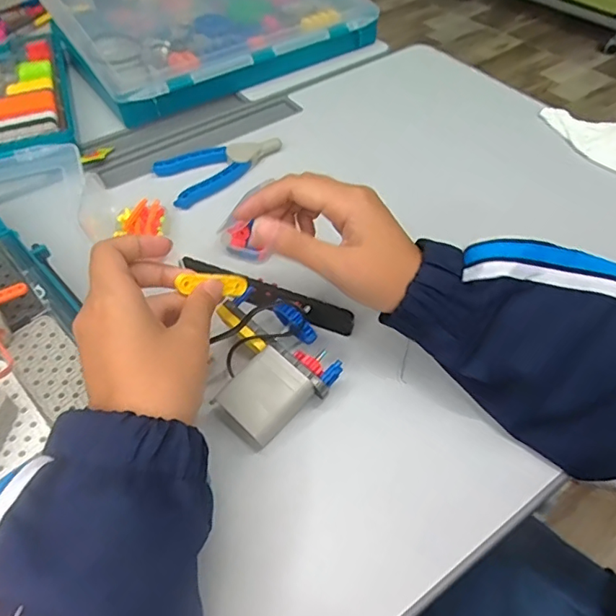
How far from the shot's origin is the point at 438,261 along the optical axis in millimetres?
323

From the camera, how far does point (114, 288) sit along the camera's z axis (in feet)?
0.896

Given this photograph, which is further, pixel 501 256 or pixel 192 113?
pixel 192 113

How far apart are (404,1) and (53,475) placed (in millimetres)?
2681

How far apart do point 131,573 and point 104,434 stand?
0.060m

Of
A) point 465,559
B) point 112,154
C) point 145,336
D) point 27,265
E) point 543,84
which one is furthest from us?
point 543,84

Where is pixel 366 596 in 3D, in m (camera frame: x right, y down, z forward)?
(0.034, 0.166, 0.301)

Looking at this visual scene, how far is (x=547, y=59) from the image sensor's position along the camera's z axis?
1.937 metres

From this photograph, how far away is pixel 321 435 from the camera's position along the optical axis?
13.91 inches

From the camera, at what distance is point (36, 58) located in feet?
2.106

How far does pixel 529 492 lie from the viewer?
32.6 centimetres

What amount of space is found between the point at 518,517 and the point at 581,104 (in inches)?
70.94

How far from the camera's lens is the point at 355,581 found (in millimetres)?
306

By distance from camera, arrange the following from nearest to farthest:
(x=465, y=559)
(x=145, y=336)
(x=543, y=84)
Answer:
(x=145, y=336)
(x=465, y=559)
(x=543, y=84)

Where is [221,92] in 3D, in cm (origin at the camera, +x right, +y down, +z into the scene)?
(-10.2, -25.2, 61.0)

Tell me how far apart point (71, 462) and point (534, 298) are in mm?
265

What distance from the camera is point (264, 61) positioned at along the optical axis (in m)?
0.617

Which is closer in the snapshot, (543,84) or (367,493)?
(367,493)

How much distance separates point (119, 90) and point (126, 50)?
8.4cm

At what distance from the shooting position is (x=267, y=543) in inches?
12.35

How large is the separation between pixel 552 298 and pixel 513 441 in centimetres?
9.8

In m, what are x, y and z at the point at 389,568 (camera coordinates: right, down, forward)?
(0.048, 0.155, 0.310)

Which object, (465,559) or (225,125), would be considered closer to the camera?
(465,559)
